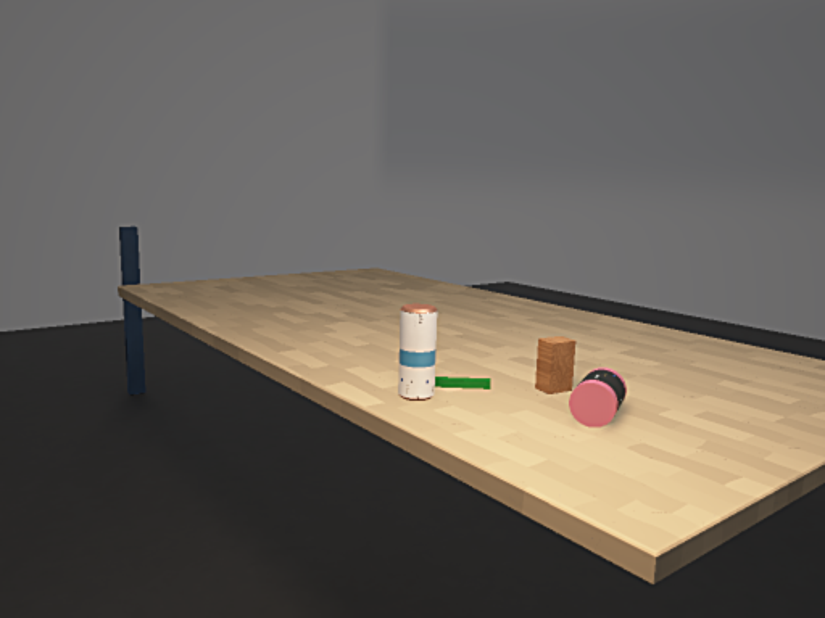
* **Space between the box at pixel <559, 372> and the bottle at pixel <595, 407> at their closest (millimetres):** 49
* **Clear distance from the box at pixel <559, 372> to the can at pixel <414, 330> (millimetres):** 164
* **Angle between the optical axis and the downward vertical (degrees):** 79
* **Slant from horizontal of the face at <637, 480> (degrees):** 0
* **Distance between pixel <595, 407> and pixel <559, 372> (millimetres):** 146
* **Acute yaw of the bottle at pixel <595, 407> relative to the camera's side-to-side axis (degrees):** 64
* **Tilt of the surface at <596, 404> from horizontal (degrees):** 90
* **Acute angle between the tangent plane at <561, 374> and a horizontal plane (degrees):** 90
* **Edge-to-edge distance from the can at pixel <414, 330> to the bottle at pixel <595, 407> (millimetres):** 196
